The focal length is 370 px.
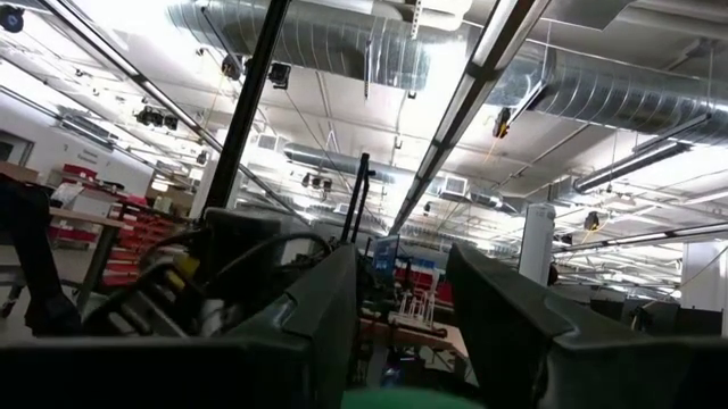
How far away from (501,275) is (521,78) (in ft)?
9.598

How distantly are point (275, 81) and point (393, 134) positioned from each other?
155.7 cm

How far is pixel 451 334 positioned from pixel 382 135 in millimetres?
2924

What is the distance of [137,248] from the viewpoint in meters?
4.552

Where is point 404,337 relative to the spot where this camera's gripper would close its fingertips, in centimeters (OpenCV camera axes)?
(23.9, 78.6, 208.1)

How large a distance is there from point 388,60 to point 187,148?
412.4cm

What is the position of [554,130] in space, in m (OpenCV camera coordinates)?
(2.010, -0.754, 3.850)

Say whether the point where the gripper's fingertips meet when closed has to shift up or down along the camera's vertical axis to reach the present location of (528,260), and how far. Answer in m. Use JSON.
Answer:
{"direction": "down", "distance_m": 0.314}

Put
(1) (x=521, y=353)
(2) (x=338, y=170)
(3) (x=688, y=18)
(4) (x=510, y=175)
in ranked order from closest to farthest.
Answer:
(1) (x=521, y=353), (3) (x=688, y=18), (4) (x=510, y=175), (2) (x=338, y=170)

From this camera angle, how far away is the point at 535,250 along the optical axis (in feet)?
6.948

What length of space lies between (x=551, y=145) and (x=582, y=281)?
2.770 meters

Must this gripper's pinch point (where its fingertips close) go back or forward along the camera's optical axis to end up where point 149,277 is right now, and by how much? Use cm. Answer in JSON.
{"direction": "forward", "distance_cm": 10.4}

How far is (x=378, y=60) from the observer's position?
279.8cm

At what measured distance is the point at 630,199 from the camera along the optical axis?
15.171 feet

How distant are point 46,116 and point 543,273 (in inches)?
267.16

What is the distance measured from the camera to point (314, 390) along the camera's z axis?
6.5cm

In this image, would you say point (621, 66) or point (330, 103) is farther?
point (330, 103)

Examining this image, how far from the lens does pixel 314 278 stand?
0.268 ft

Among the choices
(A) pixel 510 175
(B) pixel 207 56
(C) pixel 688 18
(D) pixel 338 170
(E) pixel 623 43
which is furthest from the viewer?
(D) pixel 338 170

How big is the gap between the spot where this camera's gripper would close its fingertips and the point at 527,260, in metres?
2.222

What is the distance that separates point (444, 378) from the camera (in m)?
2.519

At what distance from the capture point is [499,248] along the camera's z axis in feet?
18.877

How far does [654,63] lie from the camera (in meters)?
2.681

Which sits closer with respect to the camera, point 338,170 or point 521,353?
point 521,353

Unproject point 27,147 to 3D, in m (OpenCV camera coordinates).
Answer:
(-4.746, -0.782, 5.218)

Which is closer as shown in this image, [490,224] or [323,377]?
[323,377]

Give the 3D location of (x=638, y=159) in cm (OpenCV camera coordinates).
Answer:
(265.0, -40.8, 351.8)
